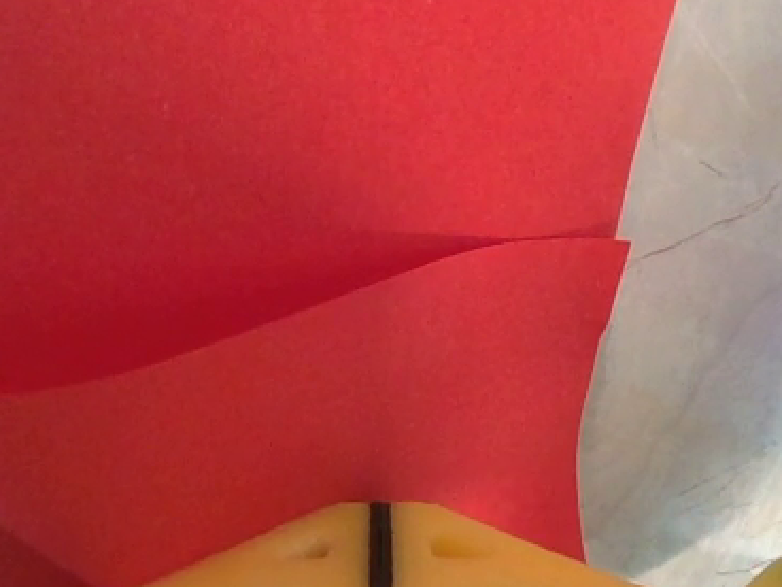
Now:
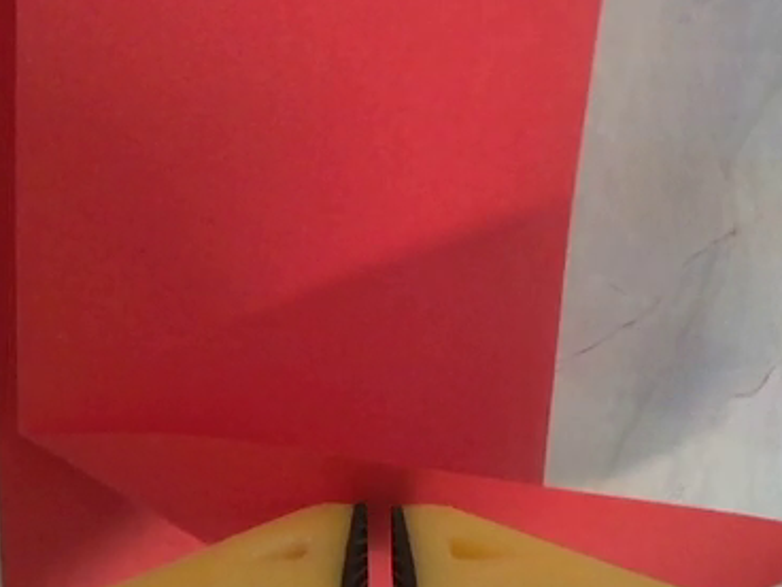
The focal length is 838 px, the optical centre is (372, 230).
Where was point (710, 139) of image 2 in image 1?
out of view
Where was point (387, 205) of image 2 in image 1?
out of view
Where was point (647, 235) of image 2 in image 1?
[765, 98]
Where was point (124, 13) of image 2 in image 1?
out of view
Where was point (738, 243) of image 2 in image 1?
out of view
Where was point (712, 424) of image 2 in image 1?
out of view
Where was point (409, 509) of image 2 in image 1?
on the gripper
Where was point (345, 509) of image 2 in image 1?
on the gripper
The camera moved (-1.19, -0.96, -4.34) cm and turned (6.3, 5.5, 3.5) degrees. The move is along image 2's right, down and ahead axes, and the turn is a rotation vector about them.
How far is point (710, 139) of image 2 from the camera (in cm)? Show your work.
In image 1: out of view, so can't triangulate
Estimated depth ≈ 18.2 cm
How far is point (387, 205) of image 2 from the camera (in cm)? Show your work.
In image 1: out of view, so can't triangulate
Estimated depth ≈ 11.7 cm
